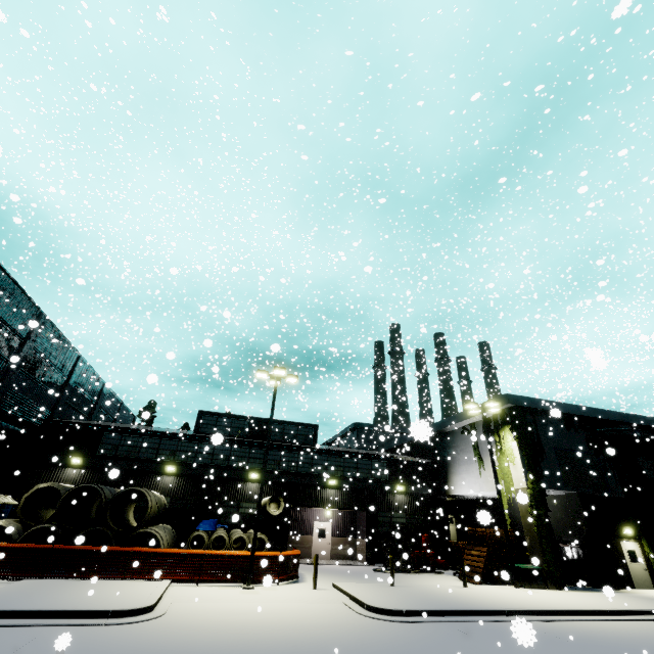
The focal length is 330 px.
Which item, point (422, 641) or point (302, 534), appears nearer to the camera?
point (422, 641)

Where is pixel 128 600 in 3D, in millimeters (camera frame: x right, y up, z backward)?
(-6539, -8993, -10758)

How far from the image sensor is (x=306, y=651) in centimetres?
825

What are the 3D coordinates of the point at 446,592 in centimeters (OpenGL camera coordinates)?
(553, -1232, -1519)

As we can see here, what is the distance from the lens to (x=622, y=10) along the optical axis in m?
2.26

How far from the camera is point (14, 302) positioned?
2192 cm

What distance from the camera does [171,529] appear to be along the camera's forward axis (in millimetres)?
19734

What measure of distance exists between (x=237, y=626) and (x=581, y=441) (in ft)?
82.2

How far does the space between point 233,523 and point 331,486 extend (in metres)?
7.63

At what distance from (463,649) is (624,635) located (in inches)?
278

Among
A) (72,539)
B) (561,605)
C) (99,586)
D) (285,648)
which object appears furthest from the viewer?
(72,539)

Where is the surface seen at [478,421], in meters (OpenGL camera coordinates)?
(11.93, -7.43, -25.70)

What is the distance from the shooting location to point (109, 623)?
9.23m

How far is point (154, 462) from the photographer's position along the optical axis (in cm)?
2348

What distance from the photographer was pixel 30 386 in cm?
2511

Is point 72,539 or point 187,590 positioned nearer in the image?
point 187,590

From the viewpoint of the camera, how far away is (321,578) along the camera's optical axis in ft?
57.8

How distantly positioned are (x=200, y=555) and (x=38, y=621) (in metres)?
6.56

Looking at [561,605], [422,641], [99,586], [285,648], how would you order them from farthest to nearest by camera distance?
[561,605] > [99,586] > [422,641] > [285,648]

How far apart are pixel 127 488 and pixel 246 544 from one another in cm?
695

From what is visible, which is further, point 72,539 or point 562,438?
point 562,438

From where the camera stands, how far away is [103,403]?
39125 millimetres

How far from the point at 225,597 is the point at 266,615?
2.60 metres
